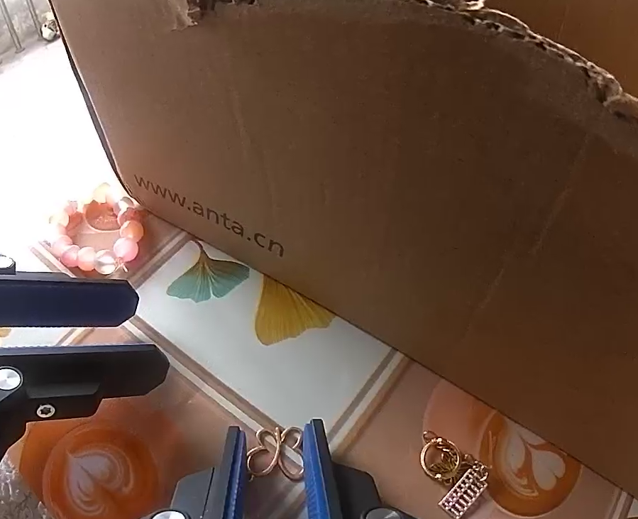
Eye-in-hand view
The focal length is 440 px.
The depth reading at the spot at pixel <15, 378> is 0.083 meters.
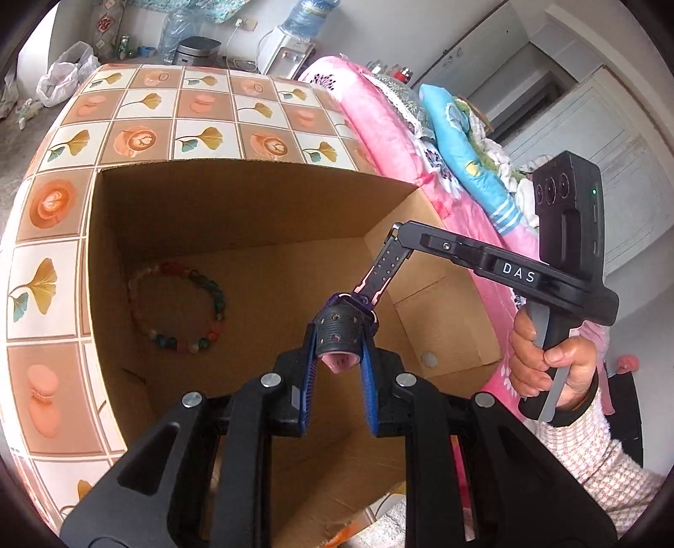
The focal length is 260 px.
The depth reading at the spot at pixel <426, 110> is 0.662 meters.
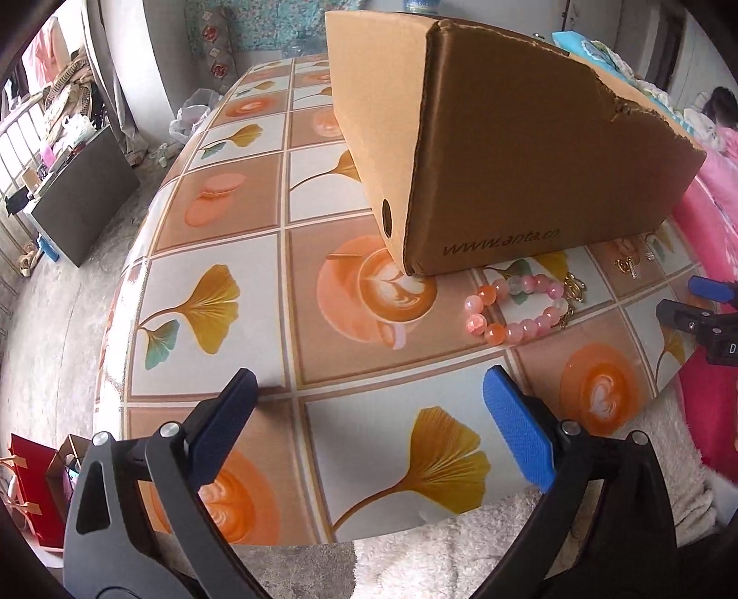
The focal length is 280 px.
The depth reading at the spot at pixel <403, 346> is 0.126 meters.
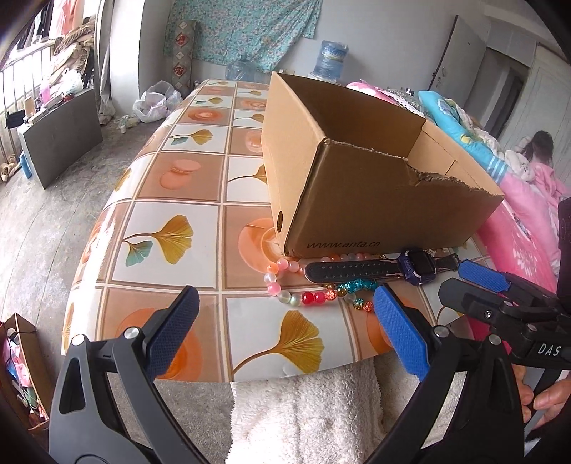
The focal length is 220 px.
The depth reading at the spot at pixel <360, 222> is 0.170 meters.
